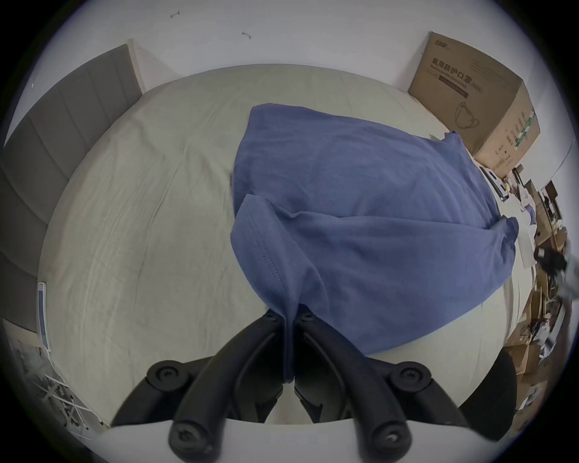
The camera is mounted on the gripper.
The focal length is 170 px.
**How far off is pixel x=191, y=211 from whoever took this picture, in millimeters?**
Somewhere near 167 mm.

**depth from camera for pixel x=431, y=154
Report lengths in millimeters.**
Its depth is about 266 mm.

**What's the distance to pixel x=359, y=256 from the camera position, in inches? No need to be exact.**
That's 6 in.

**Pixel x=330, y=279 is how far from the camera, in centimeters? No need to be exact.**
Somewhere near 14 cm.

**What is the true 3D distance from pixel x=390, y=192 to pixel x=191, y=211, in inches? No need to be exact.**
It's about 10 in.

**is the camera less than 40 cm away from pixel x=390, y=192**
Yep

